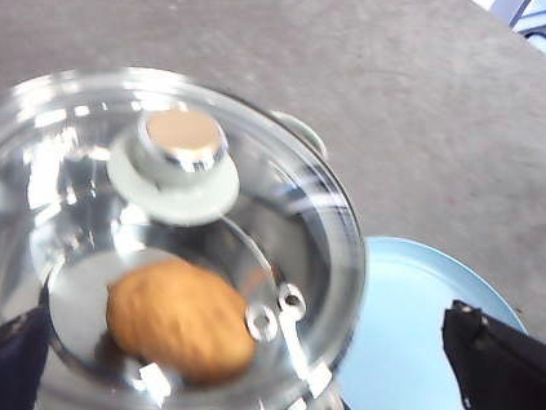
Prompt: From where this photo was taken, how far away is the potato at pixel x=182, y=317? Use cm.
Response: Its depth is about 32.3 centimeters.

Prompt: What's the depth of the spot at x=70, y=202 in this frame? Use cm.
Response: Estimated at 38.4 centimeters.

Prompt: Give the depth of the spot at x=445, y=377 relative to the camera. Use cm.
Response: 46.8 centimeters.

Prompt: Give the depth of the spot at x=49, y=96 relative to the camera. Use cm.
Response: 36.0 centimeters or so.

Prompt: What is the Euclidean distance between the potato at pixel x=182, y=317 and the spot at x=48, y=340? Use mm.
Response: Around 192 millimeters.

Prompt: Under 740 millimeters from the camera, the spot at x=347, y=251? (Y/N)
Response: Y

